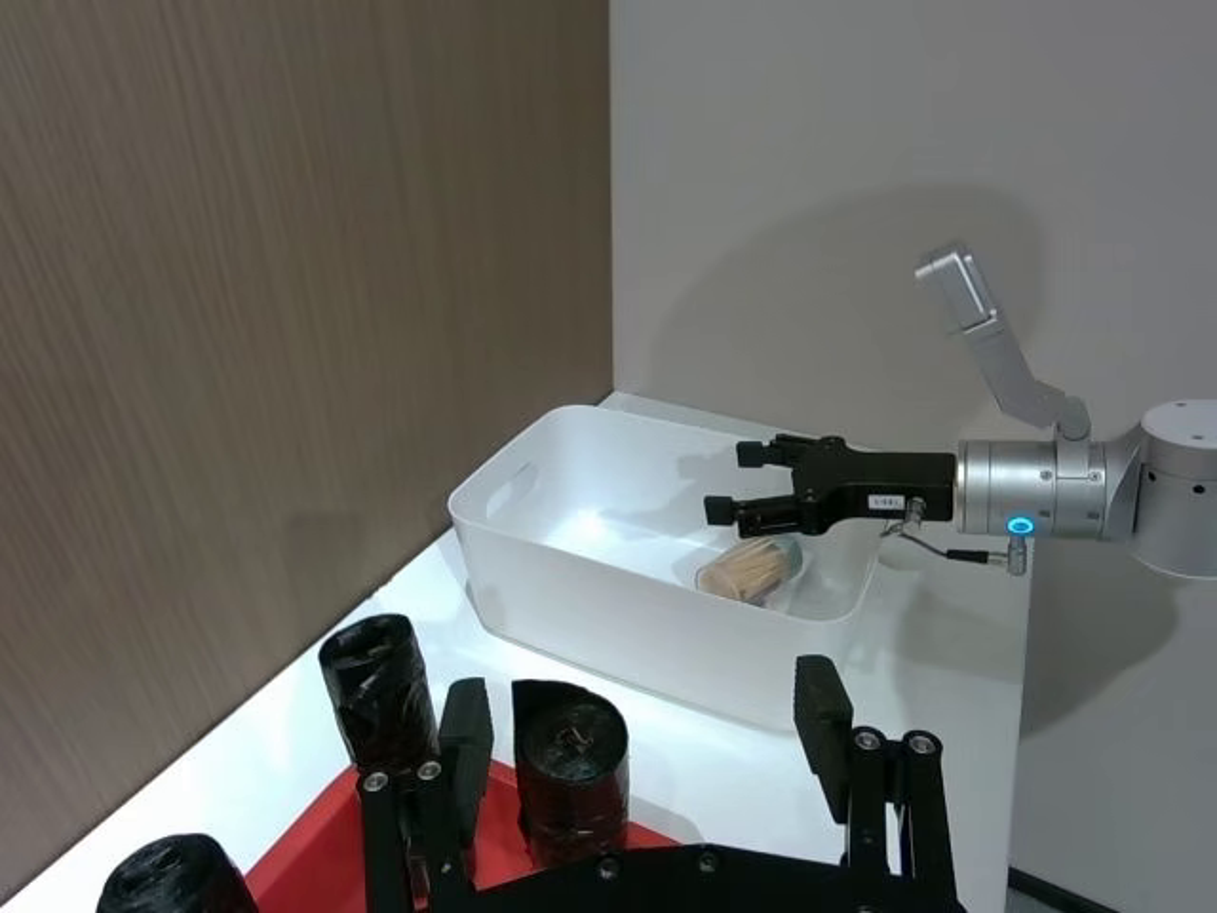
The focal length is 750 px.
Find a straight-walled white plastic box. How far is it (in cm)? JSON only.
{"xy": [584, 537], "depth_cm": 69.7}
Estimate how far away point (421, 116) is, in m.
0.564
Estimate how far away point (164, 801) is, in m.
0.478
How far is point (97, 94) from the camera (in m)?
0.370
